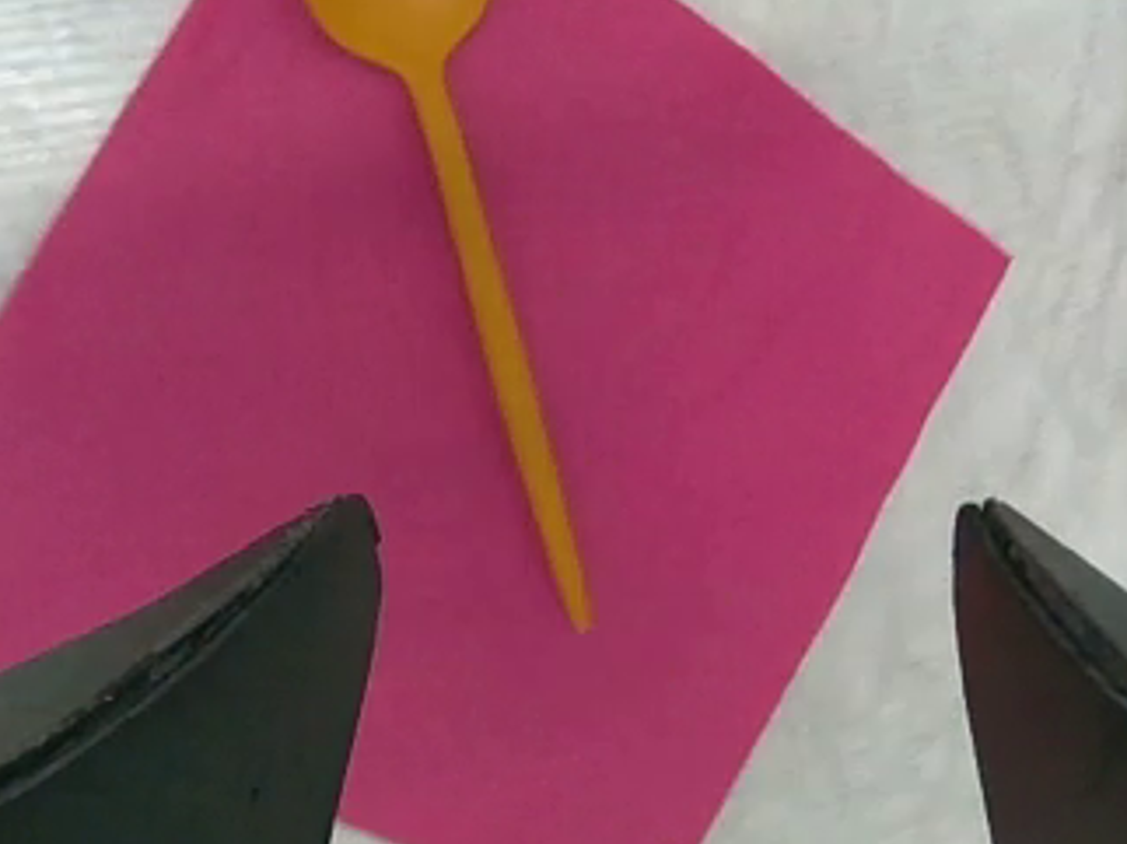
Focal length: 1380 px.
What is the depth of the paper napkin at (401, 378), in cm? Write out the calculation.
True size: about 20.2 cm
Endpoints: (82, 181), (814, 634)
Size in the image = sqrt((814 - 82)^2 + (634 - 181)^2) = 861 px
Depth = focal length * true size / size in the image = 1380 * 20.2 / 861 = 32.4 cm
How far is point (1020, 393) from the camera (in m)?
0.376
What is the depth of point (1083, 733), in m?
0.096
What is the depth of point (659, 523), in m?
0.333
